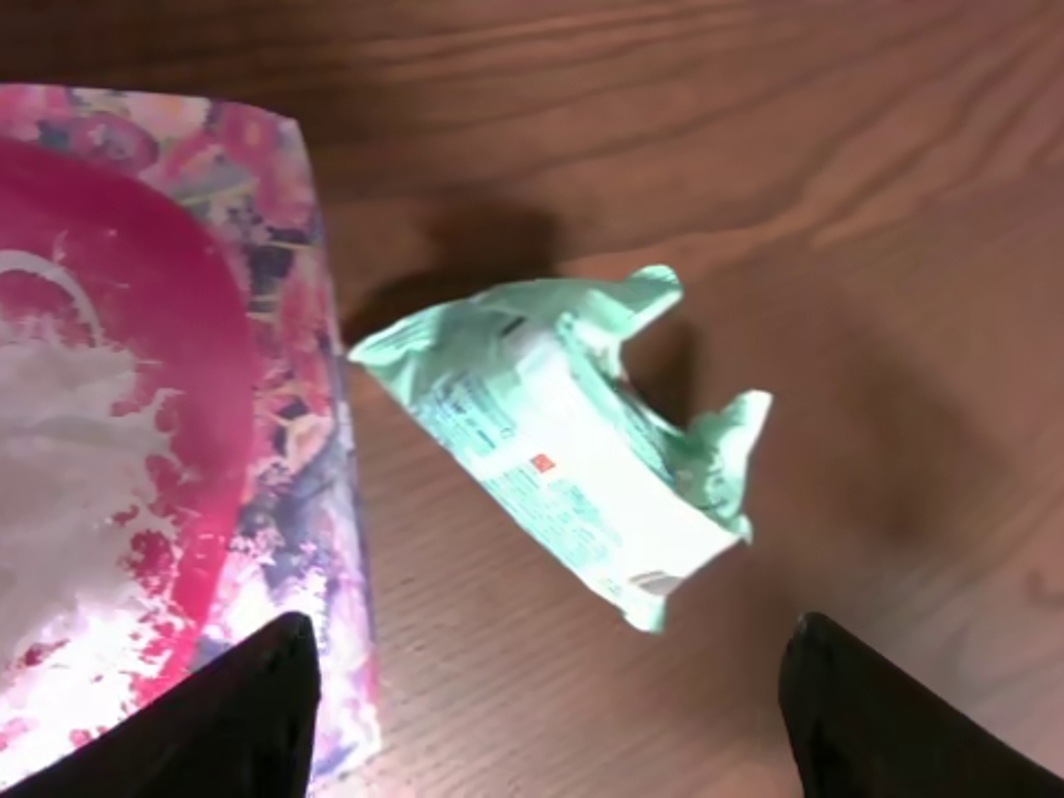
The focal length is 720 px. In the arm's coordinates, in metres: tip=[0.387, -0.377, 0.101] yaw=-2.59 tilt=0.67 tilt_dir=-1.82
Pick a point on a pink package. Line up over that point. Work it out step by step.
Pink package: pixel (34, 444)
Where the gripper would land: (345, 524)
Gap right in the image ≈ -0.060 m
Gap up in the image ≈ 0.026 m
Image right, in the arm's axes = (cos(yaw), sin(yaw)) = (cos(-2.59), sin(-2.59)) = (-0.852, -0.524)
Image up, in the arm's axes = (-sin(yaw), cos(yaw)) = (0.524, -0.852)
Move = gap right · image right + gap up · image up = -0.060 · (-0.852, -0.524) + 0.026 · (0.524, -0.852) = (0.065, 0.009) m
New position = tip + move = (0.387, -0.377) + (0.065, 0.009) = (0.452, -0.368) m
Length of the move = √(0.065² + 0.009²) = 0.066 m
Already lined up (within 0.02 m)? 0.066 ≥ 0.02, so no
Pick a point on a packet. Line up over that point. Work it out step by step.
Packet: pixel (577, 444)
Where the gripper would land: (345, 524)
Gap right in the image ≈ 0.043 m
Gap up in the image ≈ 0.023 m
Image right, in the arm's axes = (cos(yaw), sin(yaw)) = (cos(-2.59), sin(-2.59)) = (-0.852, -0.524)
Image up, in the arm's axes = (-sin(yaw), cos(yaw)) = (0.524, -0.852)
Move = gap right · image right + gap up · image up = 0.043 · (-0.852, -0.524) + 0.023 · (0.524, -0.852) = (-0.025, -0.042) m
New position = tip + move = (0.387, -0.377) + (-0.025, -0.042) = (0.362, -0.419) m
Length of the move = √((-0.025)² + (-0.042)²) = 0.049 m
Already lined up (within 0.02 m)? 0.049 ≥ 0.02, so no
